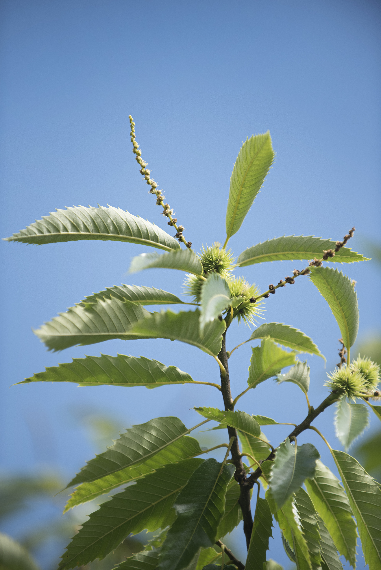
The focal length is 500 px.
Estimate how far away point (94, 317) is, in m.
0.365
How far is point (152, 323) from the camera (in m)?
0.311
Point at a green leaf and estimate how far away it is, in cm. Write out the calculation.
Location: (96, 228)
Edges: (5, 238), (176, 240)
Apparent size = √((176 - 5)² + (240 - 238)²) = 171 px
Real size ≈ 14.3 cm
Distance = focal length · real size / apparent size = 500 · 14.3 / 171 = 41.8 cm
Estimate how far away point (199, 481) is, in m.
0.397
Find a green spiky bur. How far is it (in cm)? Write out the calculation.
Location: (347, 383)
Edges: (327, 375), (365, 390)
Apparent size = √((365 - 327)² + (390 - 375)²) = 41 px
Real size ≈ 3.6 cm
Distance = focal length · real size / apparent size = 500 · 3.6 / 41 = 43.9 cm
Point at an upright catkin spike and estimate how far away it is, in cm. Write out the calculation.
Location: (154, 186)
Edges: (128, 116), (189, 248)
Apparent size = √((189 - 128)² + (248 - 116)²) = 145 px
Real size ≈ 12.9 cm
Distance = focal length · real size / apparent size = 500 · 12.9 / 145 = 44.5 cm
